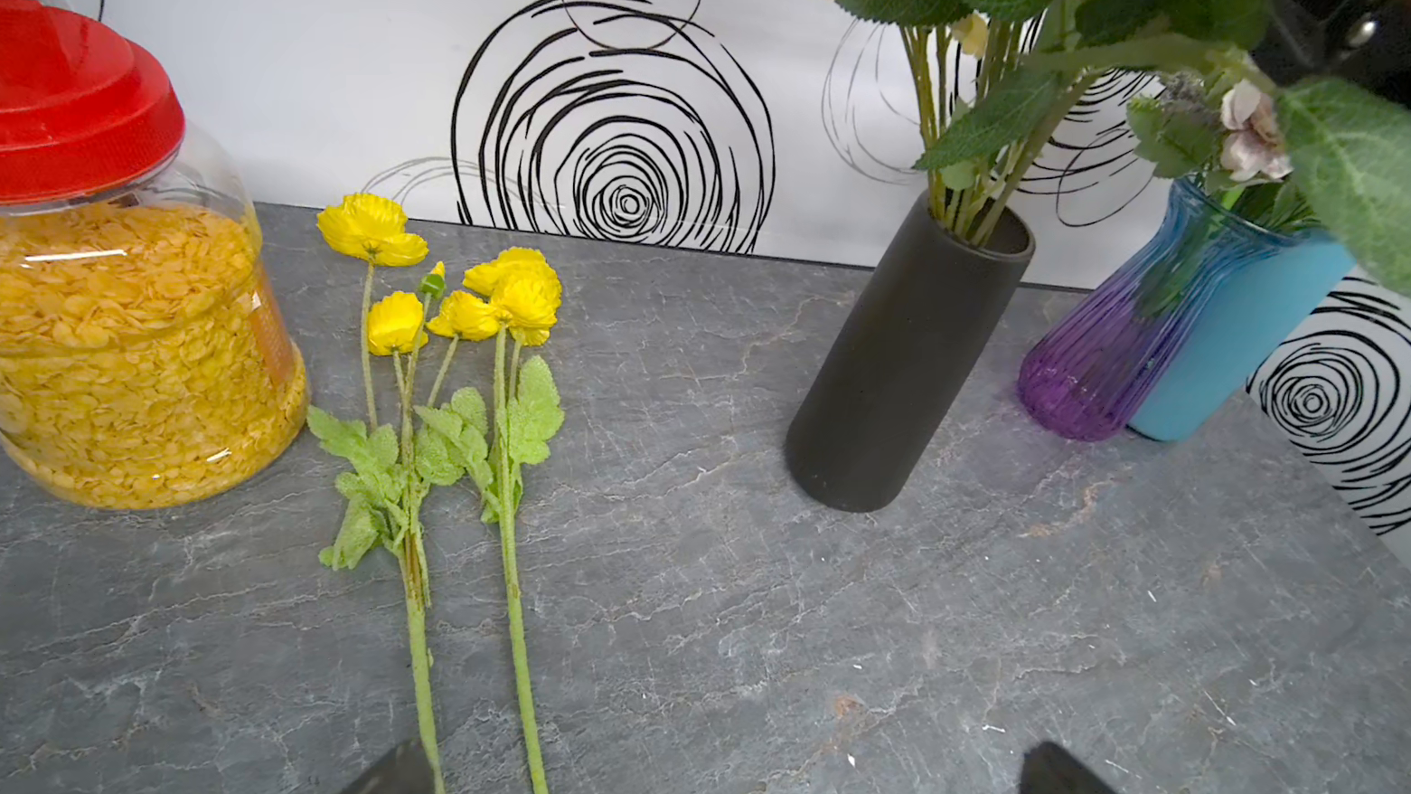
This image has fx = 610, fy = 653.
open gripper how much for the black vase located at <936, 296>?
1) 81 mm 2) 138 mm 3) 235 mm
1
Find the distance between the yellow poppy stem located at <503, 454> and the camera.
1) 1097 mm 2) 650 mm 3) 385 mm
3
